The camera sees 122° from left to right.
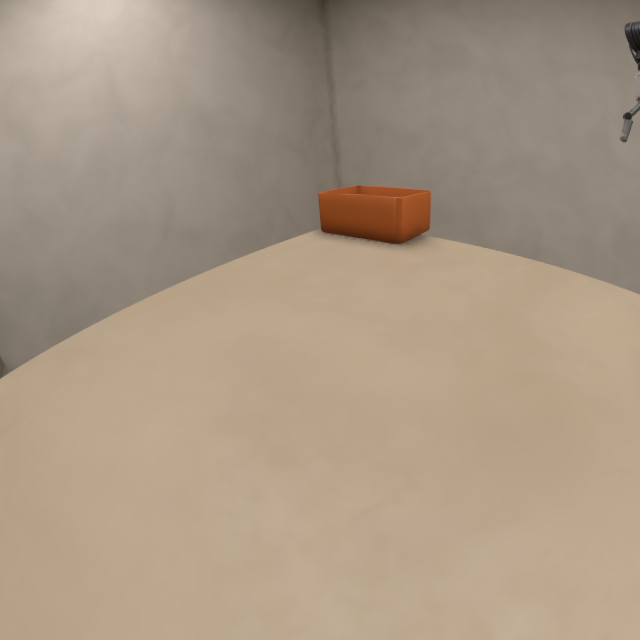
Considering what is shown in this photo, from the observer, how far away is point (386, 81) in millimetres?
2124

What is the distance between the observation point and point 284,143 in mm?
2361

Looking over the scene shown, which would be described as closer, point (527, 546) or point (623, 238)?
point (527, 546)

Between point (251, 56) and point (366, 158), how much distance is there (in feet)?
4.875

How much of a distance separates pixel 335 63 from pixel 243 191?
177.1 cm

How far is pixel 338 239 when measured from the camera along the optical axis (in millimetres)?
589

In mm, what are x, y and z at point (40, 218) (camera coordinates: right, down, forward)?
(-1641, -596, 1157)

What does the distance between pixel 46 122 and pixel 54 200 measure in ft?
1.649

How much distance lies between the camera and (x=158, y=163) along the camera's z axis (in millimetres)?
1638

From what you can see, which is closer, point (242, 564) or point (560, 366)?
point (242, 564)

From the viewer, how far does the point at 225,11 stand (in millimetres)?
1398

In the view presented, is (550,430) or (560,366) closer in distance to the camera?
(550,430)

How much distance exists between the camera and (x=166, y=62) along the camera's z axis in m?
1.337

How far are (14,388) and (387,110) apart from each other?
3057 millimetres

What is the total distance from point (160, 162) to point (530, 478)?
225.5cm

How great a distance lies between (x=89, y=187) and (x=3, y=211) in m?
0.587

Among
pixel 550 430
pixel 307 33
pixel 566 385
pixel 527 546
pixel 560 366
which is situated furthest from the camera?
pixel 307 33

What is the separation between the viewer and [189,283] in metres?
0.452

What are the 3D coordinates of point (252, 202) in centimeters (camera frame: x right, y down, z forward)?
(-56.2, -97.8, 233.9)

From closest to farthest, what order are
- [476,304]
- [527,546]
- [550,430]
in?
[527,546], [550,430], [476,304]

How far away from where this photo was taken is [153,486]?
0.509 ft

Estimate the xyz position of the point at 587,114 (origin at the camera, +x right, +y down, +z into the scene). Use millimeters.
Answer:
(1950, -1498, 1196)

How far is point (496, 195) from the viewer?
2.043 meters
